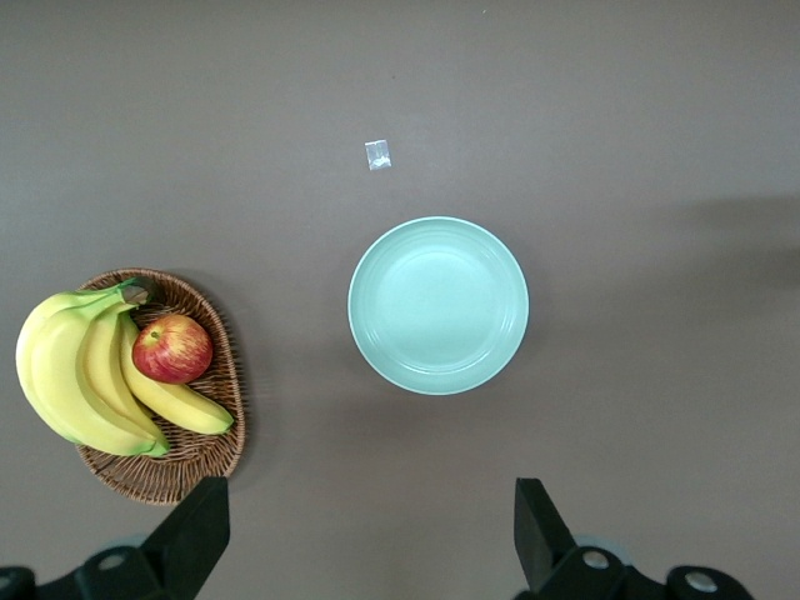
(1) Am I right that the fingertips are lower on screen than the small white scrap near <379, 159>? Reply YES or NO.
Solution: YES
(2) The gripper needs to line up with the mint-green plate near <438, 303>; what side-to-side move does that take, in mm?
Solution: 48 mm to the right
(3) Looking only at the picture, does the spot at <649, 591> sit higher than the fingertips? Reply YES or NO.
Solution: NO
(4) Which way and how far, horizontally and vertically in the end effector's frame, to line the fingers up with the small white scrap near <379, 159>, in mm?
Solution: 17 mm to the left and 190 mm up
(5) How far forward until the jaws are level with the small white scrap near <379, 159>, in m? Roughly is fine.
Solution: 0.39 m
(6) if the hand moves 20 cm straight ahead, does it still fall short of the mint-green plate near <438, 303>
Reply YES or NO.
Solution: YES
